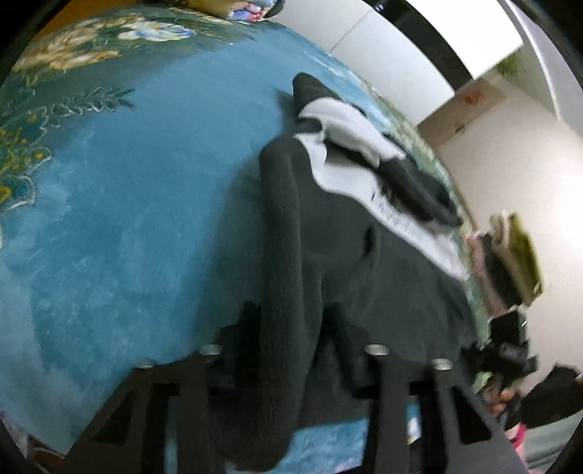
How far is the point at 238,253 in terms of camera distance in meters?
0.145

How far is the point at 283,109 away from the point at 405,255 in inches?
10.40

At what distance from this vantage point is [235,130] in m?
0.201

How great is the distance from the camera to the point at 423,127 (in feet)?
8.439

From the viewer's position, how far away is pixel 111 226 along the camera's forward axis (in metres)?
0.103

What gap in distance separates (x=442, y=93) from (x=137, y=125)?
2263mm

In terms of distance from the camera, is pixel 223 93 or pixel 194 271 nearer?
pixel 194 271

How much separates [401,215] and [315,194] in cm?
17.5

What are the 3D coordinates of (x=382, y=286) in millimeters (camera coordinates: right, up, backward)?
(93, -36, -213)

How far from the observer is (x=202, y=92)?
20.4cm

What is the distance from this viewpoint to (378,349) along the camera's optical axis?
0.253 ft

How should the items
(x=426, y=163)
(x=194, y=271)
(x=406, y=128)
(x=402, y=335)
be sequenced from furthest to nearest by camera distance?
1. (x=406, y=128)
2. (x=426, y=163)
3. (x=402, y=335)
4. (x=194, y=271)

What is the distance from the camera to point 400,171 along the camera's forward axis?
27.0 centimetres

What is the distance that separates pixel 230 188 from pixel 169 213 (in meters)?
0.054

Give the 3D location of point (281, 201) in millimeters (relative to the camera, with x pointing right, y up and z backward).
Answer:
(-5, 28, -128)

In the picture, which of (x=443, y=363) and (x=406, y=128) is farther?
(x=406, y=128)

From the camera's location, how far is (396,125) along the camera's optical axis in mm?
763
